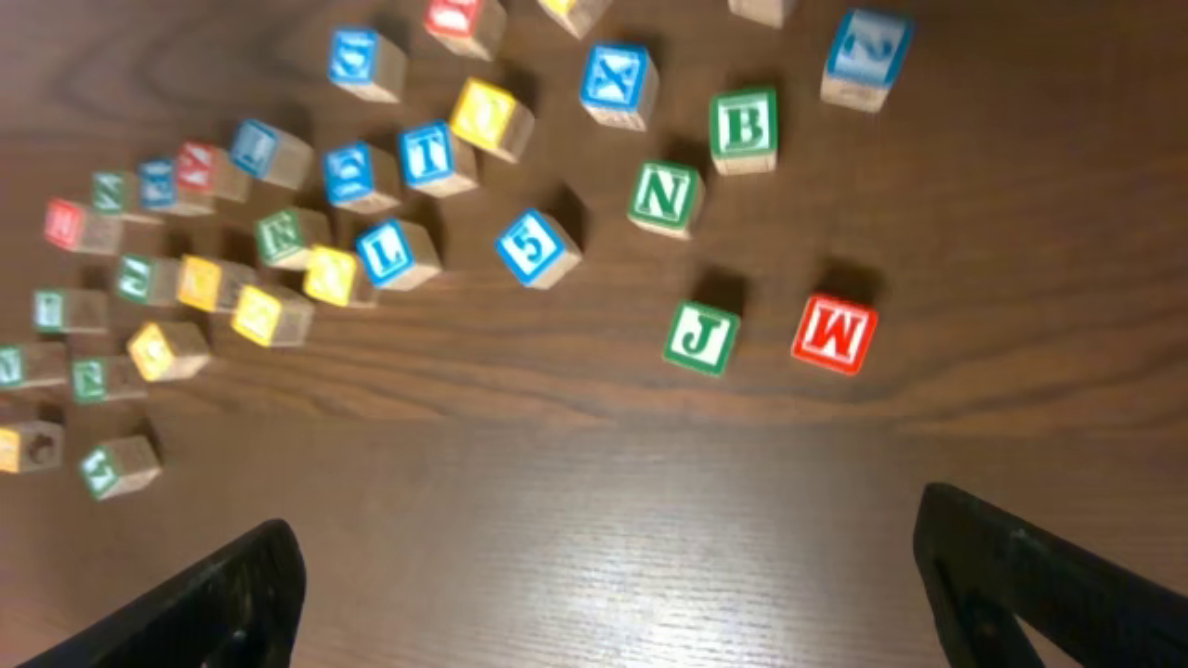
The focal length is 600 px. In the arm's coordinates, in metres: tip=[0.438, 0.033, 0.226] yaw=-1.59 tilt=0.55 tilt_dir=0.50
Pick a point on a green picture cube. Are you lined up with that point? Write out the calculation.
Green picture cube: at (702, 333)
Spot straight below the gripper: (719, 417)
Error right in the picture ≈ -0.005 m
Error up in the picture ≈ 0.043 m
Picture right, in the arm's axes = (cos(yaw), sin(yaw)) = (cos(-1.59), sin(-1.59)) = (-0.019, -1.000)
Picture up, in the arm's axes = (-sin(yaw), cos(yaw)) = (1.000, -0.019)
Move = error right × picture right + error up × picture up = -0.005 × (-0.019, -1.000) + 0.043 × (1.000, -0.019) = (0.043, 0.004) m
Target = tip + move = (0.438, 0.033) + (0.043, 0.004) = (0.481, 0.037) m
Length of the move = √(0.043² + 0.004²) = 0.043 m
Lined up (within 0.02 m)? 0.043 ≥ 0.02, so no
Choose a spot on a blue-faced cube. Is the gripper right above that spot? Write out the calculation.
Blue-faced cube: at (620, 84)
Spot straight below the gripper: (719, 417)
Error right in the picture ≈ -0.043 m
Error up in the picture ≈ 0.167 m
Picture right, in the arm's axes = (cos(yaw), sin(yaw)) = (cos(-1.59), sin(-1.59)) = (-0.019, -1.000)
Picture up, in the arm's axes = (-sin(yaw), cos(yaw)) = (1.000, -0.019)
Move = error right × picture right + error up × picture up = -0.043 × (-0.019, -1.000) + 0.167 × (1.000, -0.019) = (0.168, 0.040) m
Target = tip + move = (0.438, 0.033) + (0.168, 0.040) = (0.606, 0.073) m
Length of the move = √(0.168² + 0.040²) = 0.173 m
Lined up (within 0.02 m)? 0.173 ≥ 0.02, so no
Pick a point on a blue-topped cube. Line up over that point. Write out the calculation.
Blue-topped cube: at (539, 251)
Spot straight below the gripper: (719, 417)
Error right in the picture ≈ -0.089 m
Error up in the picture ≈ 0.086 m
Picture right, in the arm's axes = (cos(yaw), sin(yaw)) = (cos(-1.59), sin(-1.59)) = (-0.019, -1.000)
Picture up, in the arm's axes = (-sin(yaw), cos(yaw)) = (1.000, -0.019)
Move = error right × picture right + error up × picture up = -0.089 × (-0.019, -1.000) + 0.086 × (1.000, -0.019) = (0.088, 0.087) m
Target = tip + move = (0.438, 0.033) + (0.088, 0.087) = (0.526, 0.120) m
Length of the move = √(0.088² + 0.087²) = 0.124 m
Already lined up (within 0.02 m)? 0.124 ≥ 0.02, so no
